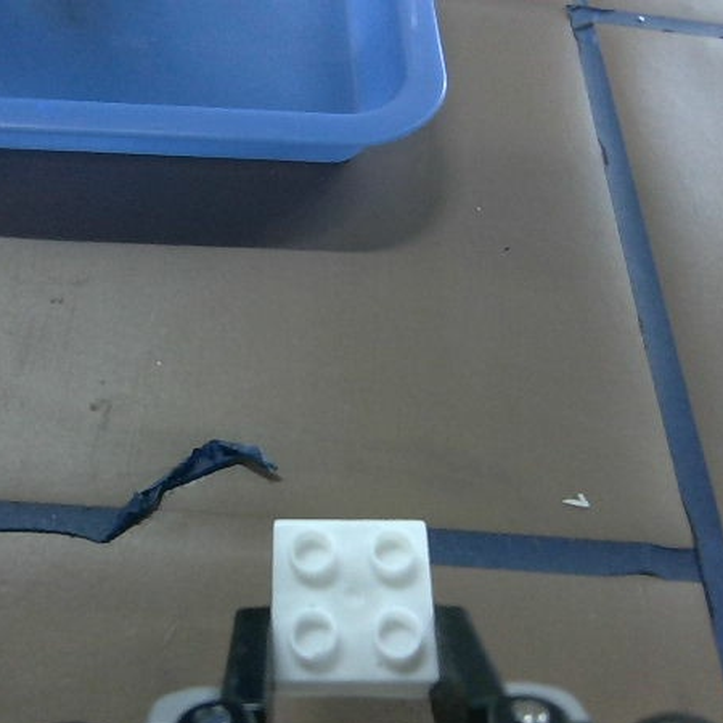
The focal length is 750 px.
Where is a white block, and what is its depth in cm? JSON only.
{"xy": [351, 579], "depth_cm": 14.7}
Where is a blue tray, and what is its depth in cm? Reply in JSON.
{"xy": [230, 79], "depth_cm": 28.4}
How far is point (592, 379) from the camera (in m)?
0.231
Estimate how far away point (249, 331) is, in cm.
23.0
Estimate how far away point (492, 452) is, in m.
0.216
